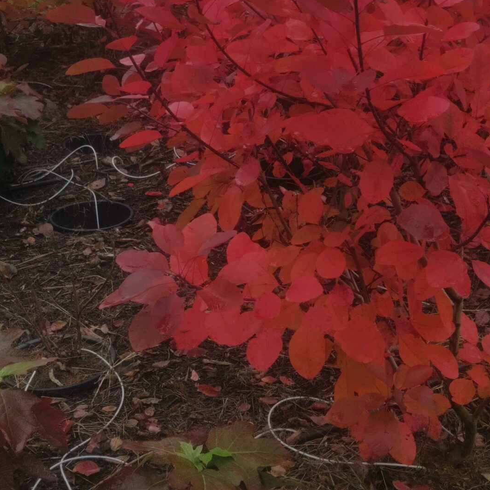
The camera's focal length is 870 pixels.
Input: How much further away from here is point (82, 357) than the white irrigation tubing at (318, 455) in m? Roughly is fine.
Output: 0.5m.
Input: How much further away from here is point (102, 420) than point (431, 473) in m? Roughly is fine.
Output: 0.3m.
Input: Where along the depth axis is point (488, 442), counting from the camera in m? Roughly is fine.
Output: 2.3m.
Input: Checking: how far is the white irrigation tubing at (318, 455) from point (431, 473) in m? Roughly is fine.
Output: 0.3m.
